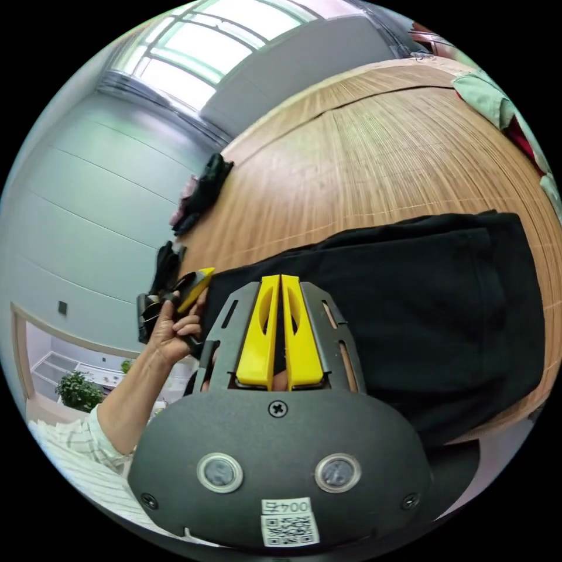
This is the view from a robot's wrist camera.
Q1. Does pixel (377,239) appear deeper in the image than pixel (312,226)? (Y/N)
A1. N

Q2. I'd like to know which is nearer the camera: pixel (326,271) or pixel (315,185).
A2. Pixel (326,271)

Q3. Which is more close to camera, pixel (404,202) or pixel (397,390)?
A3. Pixel (397,390)

